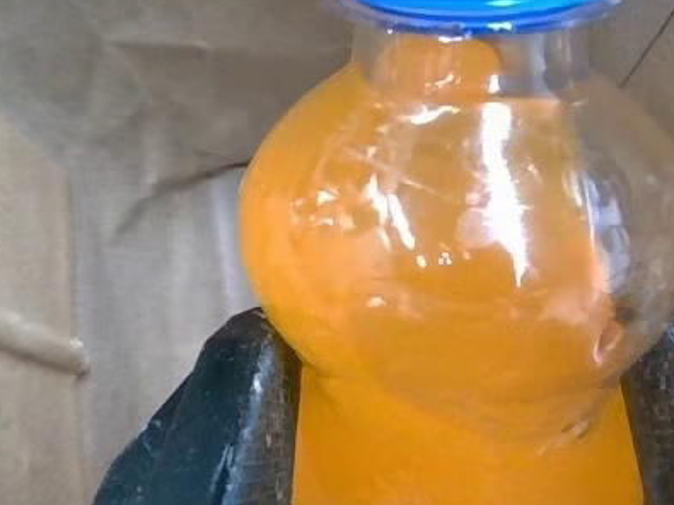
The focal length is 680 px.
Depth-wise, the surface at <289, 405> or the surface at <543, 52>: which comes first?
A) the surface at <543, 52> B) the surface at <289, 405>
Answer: A
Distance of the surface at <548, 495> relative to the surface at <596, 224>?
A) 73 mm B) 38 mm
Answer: B
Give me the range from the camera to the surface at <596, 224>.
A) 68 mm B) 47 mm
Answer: A
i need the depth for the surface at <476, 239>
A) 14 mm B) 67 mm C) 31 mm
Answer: B
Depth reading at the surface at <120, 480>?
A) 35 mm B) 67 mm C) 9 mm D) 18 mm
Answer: B
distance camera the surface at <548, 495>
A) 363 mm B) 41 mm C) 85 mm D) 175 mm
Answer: C
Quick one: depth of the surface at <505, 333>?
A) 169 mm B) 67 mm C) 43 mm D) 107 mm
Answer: B
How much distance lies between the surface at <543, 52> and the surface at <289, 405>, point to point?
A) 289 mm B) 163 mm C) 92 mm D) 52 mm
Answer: D
